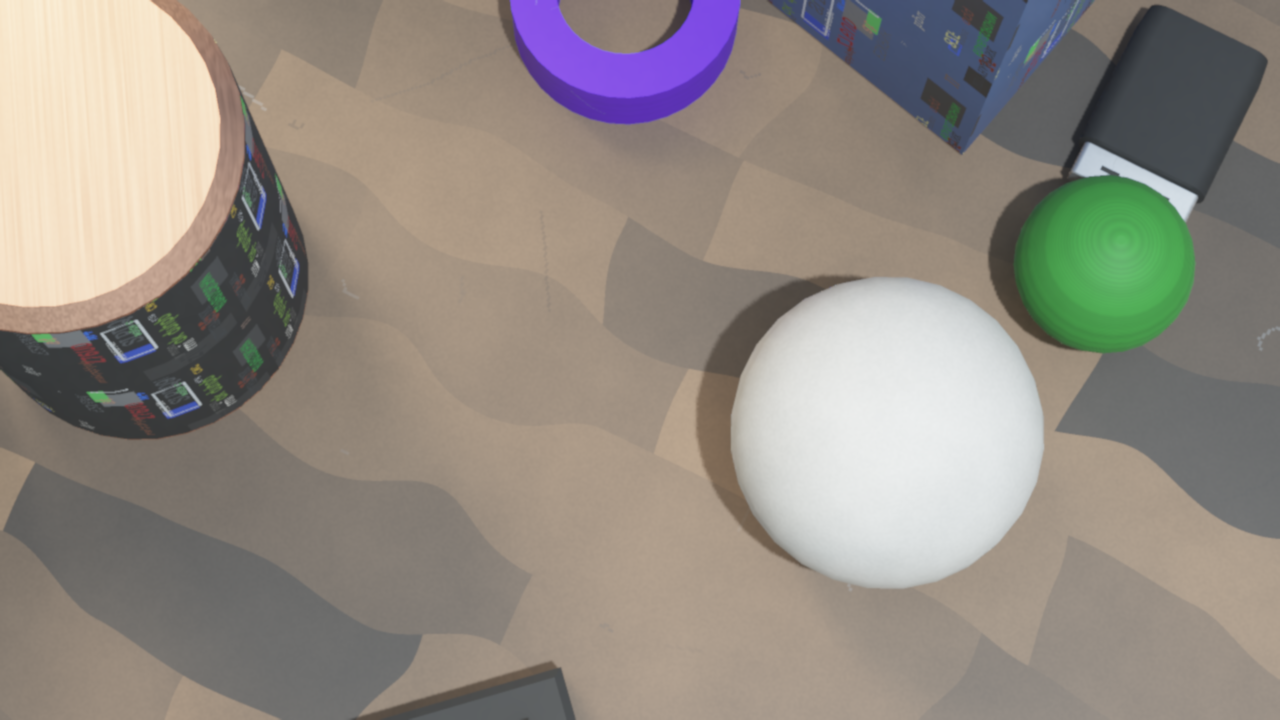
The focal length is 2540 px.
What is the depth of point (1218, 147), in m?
0.584
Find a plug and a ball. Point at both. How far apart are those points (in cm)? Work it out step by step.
Plug: pixel (1171, 107), depth ≈ 58.5 cm
Ball: pixel (1104, 264), depth ≈ 54.8 cm
Difference in the image plane ≈ 4.4 cm
Depth difference = 58.5 - 54.8 = 3.7 cm
Distance = √(difference in the image plane² + depth difference²) = √(4.4² + 3.7²) = 5.7 cm
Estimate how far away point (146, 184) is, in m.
0.476
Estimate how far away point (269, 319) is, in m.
0.547
